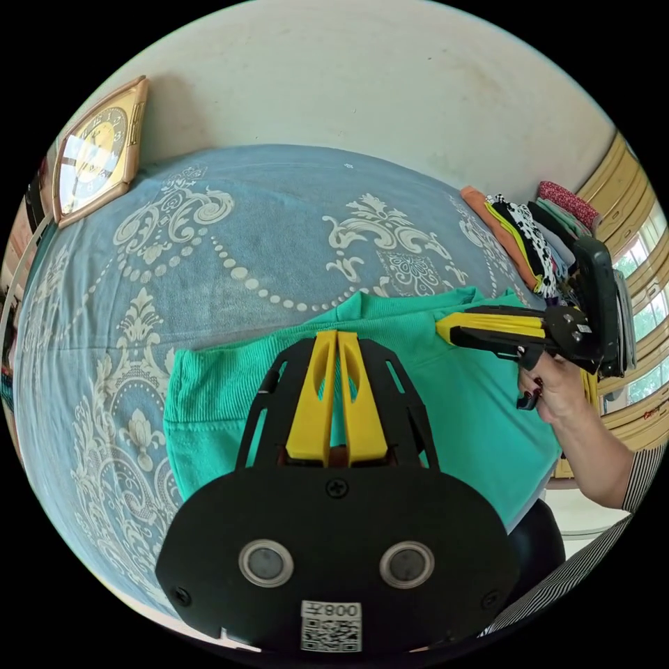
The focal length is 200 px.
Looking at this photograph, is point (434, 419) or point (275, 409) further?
point (434, 419)

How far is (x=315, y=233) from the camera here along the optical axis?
0.277 metres

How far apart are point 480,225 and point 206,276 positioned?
31.75 inches

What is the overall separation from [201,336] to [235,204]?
245 millimetres

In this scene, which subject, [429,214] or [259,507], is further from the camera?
[429,214]

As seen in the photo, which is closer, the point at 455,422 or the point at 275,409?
the point at 275,409

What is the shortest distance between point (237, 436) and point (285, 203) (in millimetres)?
352

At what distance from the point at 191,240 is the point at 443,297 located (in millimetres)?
400

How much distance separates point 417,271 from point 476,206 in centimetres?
58.3

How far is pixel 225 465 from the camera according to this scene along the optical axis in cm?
13.3

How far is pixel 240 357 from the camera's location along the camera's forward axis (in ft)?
0.561

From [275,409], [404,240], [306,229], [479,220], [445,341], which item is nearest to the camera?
[275,409]

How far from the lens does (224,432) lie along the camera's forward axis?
0.145 meters

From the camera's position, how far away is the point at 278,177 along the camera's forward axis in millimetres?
314

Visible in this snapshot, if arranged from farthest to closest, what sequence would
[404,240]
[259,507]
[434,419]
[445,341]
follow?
[404,240] > [445,341] > [434,419] > [259,507]

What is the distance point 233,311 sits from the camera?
205mm

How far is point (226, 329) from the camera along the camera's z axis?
0.196 metres

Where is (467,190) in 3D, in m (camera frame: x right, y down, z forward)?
(0.507, -0.578, 0.521)

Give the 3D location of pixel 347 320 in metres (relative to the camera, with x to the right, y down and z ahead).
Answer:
(0.011, -0.021, 0.216)

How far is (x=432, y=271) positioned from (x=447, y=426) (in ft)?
0.855

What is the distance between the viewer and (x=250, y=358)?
6.67 inches

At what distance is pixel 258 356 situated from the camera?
0.550 ft

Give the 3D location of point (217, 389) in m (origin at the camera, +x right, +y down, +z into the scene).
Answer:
(-0.110, 0.045, 0.156)
